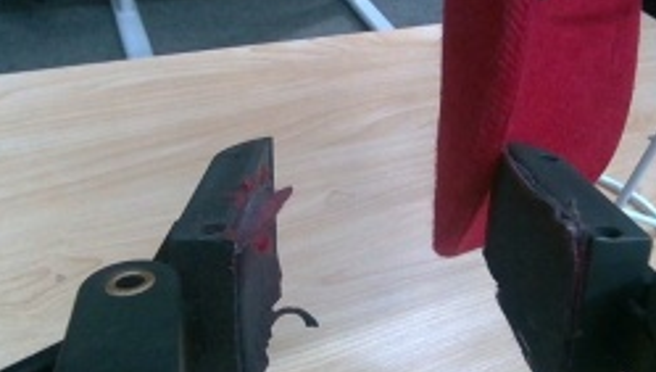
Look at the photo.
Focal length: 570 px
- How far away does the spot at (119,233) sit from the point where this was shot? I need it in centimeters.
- Roughly 32.5 centimeters.
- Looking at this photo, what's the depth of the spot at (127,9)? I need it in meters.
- Approximately 1.615 meters.
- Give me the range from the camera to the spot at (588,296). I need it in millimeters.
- 75 millimeters, roughly.
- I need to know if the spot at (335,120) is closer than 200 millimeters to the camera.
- No
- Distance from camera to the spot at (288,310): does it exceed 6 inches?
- Yes
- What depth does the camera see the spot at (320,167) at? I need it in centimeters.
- 38.9 centimeters.
